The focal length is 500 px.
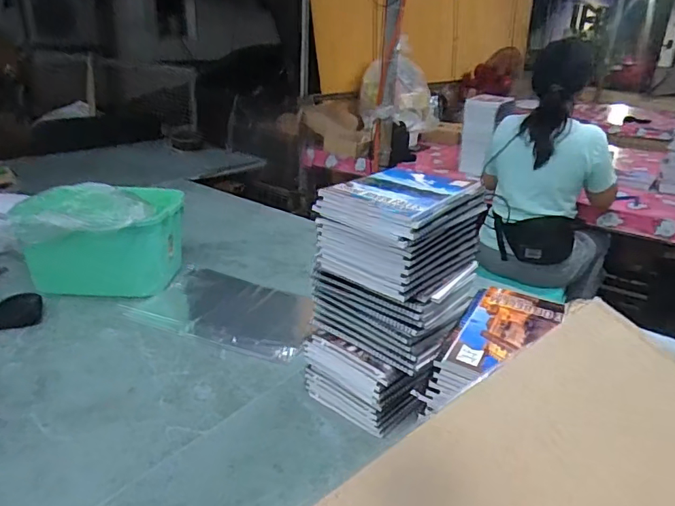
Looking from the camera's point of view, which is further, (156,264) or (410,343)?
(156,264)

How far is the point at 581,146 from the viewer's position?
1.69m

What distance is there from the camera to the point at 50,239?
1.18 meters

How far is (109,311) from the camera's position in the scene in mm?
1134

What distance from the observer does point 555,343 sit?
14.33 inches

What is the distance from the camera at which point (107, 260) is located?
116.0 centimetres

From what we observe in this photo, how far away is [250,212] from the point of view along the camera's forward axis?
2.09 m

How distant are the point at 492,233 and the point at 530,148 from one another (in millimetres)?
367

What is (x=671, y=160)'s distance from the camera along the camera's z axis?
224.3cm

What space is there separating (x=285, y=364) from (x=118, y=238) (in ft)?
1.66

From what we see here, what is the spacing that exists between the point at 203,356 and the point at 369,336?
1.259 ft

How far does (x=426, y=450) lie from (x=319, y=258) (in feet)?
1.66

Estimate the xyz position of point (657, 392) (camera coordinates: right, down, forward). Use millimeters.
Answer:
(225, 98, 350)

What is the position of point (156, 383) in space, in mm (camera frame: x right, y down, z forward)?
(-326, 235, 899)

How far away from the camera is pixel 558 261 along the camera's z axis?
1.85m

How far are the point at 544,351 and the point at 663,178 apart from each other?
2.32m

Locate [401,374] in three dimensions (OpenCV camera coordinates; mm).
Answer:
(92, 175, 715)

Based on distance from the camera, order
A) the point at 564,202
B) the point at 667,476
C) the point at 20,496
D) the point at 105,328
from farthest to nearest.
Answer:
the point at 564,202 > the point at 105,328 > the point at 20,496 > the point at 667,476

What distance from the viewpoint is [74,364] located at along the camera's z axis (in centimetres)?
95.3

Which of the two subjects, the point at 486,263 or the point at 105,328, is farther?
the point at 486,263

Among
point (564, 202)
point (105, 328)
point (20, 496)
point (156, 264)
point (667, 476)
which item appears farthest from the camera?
point (564, 202)

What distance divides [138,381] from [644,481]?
832 millimetres

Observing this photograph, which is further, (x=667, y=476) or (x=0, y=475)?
(x=0, y=475)
